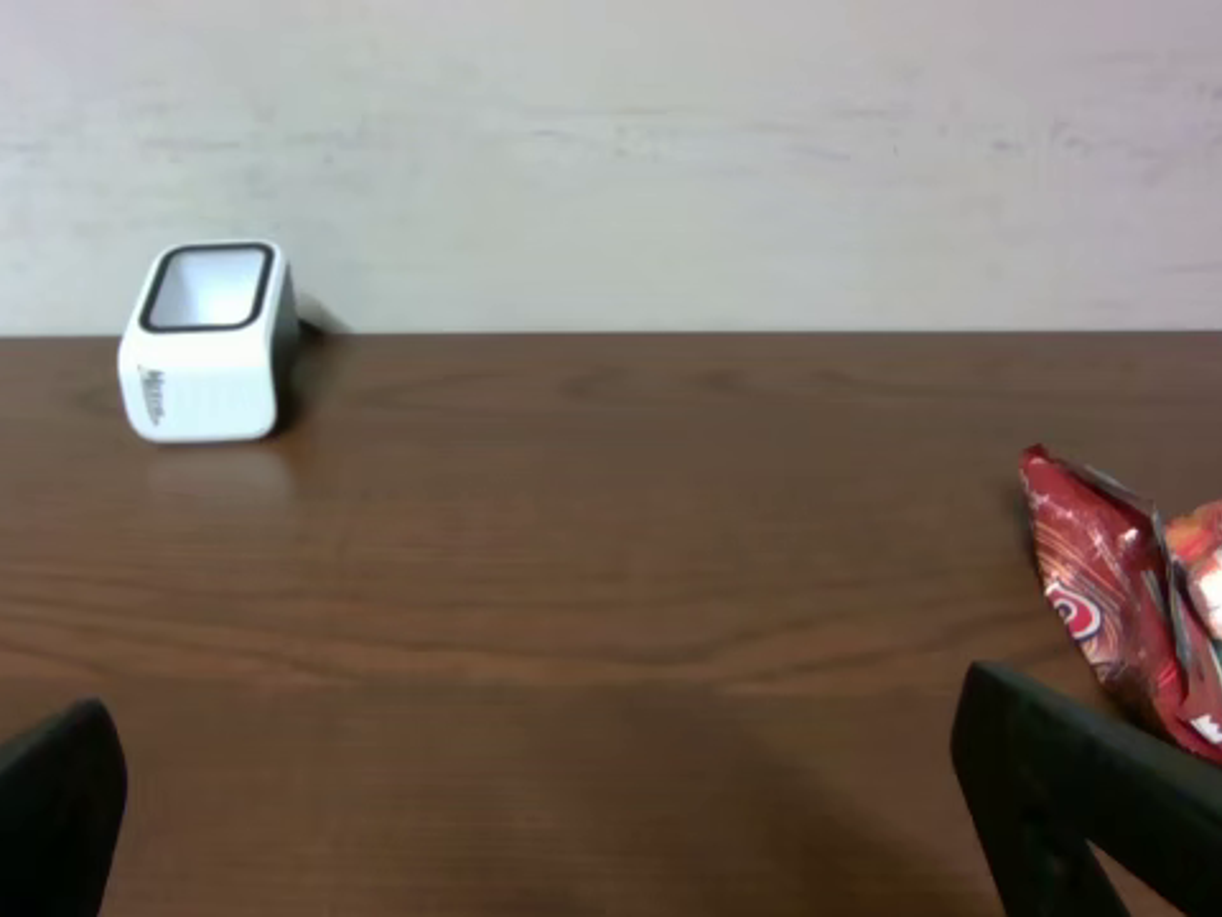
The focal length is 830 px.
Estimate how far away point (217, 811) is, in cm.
27.7
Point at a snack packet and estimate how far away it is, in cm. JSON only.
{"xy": [1116, 594], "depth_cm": 33.1}
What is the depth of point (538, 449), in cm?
47.2
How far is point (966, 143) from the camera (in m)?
0.529
